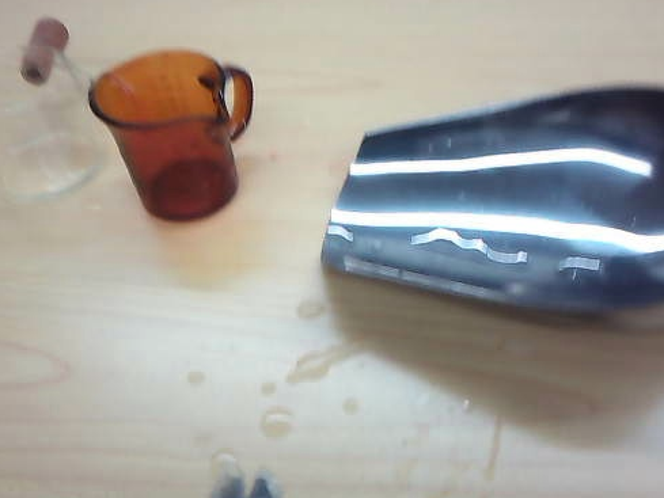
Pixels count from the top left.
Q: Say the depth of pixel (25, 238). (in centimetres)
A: Around 29.1 cm.
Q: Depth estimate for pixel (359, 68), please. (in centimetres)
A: That's 37.1 cm.
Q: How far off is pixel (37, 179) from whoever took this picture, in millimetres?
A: The camera is 319 mm from pixel (37, 179).
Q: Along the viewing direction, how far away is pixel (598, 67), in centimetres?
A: 35.7 cm, roughly.
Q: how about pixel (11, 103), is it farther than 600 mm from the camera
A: Nope
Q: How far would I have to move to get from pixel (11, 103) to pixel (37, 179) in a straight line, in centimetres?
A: approx 8.2 cm
